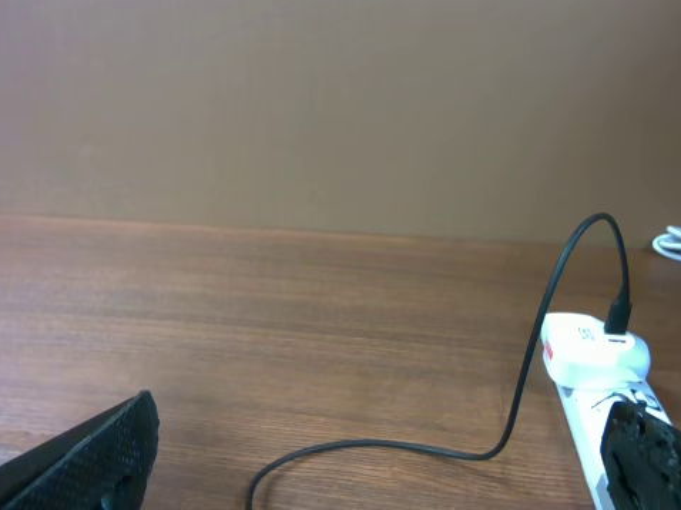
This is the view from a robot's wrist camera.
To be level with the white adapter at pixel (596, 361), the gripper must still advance 0.195 m.
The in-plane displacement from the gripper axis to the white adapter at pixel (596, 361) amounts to 0.151 m to the right and 0.135 m down.
